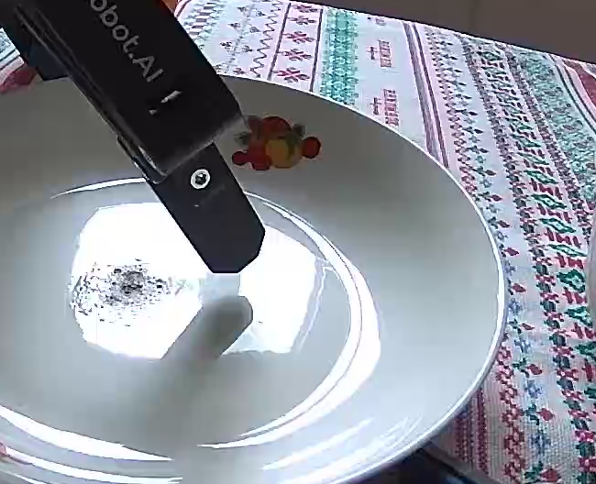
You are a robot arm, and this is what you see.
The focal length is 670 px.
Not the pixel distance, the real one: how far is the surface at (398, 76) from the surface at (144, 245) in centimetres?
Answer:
approximately 21.5 centimeters
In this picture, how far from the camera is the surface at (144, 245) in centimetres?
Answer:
approximately 18.4 centimeters
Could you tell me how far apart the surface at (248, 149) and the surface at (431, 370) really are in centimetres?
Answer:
approximately 9.9 centimeters
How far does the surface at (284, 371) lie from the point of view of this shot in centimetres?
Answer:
approximately 16.0 centimeters
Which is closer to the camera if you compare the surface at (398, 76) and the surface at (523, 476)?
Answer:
the surface at (523, 476)
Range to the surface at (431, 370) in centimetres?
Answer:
approximately 15.0 centimeters
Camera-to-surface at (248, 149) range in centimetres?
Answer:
approximately 21.6 centimeters
